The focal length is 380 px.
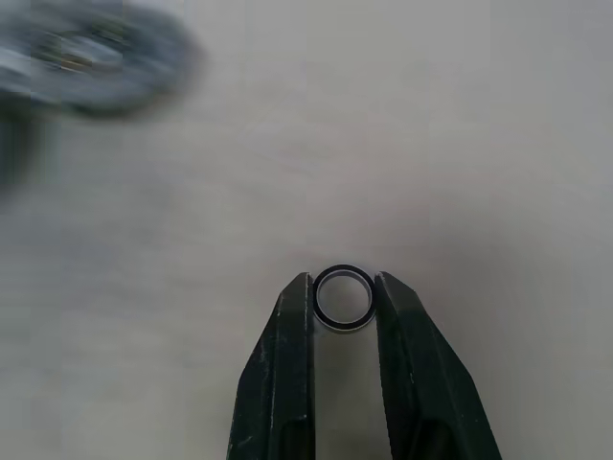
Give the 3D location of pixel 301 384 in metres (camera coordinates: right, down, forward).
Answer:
(0.000, 0.027, 0.065)

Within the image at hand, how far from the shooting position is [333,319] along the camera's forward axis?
0.10m

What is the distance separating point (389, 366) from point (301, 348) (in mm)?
22

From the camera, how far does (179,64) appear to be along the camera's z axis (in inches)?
5.48

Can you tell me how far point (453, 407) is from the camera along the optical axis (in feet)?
0.20

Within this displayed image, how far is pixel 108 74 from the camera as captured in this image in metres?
0.14

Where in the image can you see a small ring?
(343, 298)

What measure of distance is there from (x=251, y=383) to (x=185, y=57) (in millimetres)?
122

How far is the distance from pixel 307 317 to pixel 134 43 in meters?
0.12

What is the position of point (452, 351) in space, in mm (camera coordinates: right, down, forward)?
(29, 24, 73)

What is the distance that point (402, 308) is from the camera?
8.1 cm

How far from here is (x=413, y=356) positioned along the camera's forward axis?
0.07m

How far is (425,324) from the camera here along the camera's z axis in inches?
3.04

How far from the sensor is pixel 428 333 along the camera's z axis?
0.248 feet
